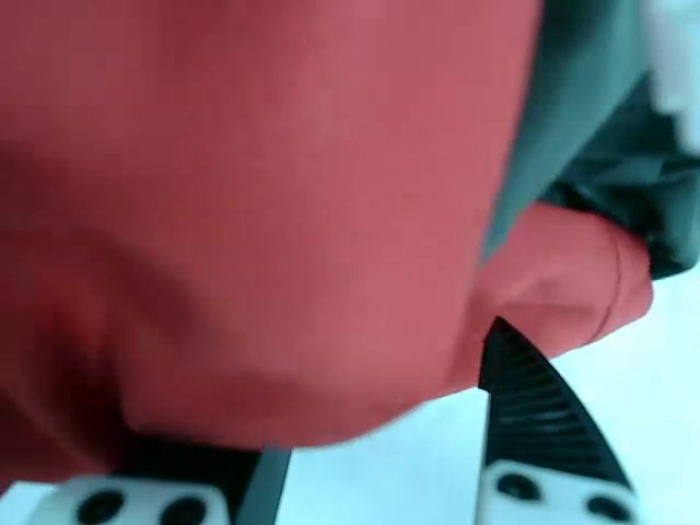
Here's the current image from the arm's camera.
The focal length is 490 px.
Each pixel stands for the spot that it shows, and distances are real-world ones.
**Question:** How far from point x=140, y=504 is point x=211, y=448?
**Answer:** 0.6 inches

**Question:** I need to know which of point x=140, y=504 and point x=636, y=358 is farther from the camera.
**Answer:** point x=636, y=358

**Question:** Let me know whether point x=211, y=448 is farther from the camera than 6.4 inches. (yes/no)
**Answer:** no

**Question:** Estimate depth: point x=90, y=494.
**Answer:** 2.7 inches

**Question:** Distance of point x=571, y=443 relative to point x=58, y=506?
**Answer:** 3.1 inches

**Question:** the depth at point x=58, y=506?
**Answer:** 2.7 inches

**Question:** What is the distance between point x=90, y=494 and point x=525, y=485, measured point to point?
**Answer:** 2.5 inches

